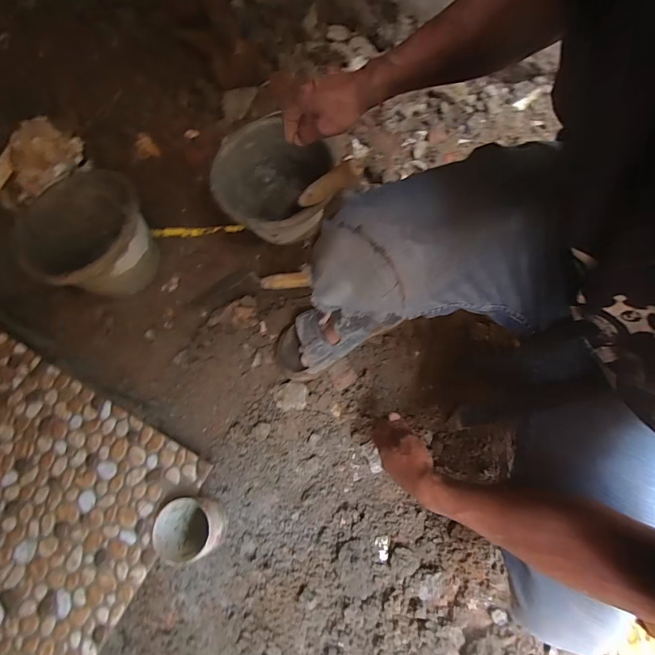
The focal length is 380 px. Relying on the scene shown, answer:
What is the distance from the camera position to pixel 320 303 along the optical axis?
0.998 ft

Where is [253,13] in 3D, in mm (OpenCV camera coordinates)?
(-208, -879, 1076)

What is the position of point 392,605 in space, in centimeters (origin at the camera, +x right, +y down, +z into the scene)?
(9.5, 41.1, 54.4)

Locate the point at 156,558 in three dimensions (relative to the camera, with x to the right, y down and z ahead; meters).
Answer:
(-0.257, 0.348, 0.561)

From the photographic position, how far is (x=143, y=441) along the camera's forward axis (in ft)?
2.099

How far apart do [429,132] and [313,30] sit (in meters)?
0.454

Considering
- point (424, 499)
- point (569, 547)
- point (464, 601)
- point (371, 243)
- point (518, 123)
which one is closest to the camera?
point (371, 243)

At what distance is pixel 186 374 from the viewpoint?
0.710 meters

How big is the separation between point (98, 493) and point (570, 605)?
26.29 inches

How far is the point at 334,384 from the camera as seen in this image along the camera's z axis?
0.665 metres

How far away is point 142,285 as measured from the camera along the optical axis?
0.789m

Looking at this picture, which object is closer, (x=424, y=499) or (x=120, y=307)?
(x=424, y=499)

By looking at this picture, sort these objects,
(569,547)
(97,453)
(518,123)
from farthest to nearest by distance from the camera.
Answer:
1. (518,123)
2. (97,453)
3. (569,547)

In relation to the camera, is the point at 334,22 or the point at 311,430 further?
the point at 334,22

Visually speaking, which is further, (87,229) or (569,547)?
(87,229)

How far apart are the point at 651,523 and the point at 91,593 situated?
73.1 centimetres

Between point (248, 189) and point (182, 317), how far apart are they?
0.959 feet

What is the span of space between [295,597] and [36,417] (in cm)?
54.2

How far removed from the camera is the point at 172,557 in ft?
1.904

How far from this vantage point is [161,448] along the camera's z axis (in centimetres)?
63.4

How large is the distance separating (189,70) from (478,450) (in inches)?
45.44

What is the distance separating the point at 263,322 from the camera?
720 millimetres

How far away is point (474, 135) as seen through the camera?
89.5 cm
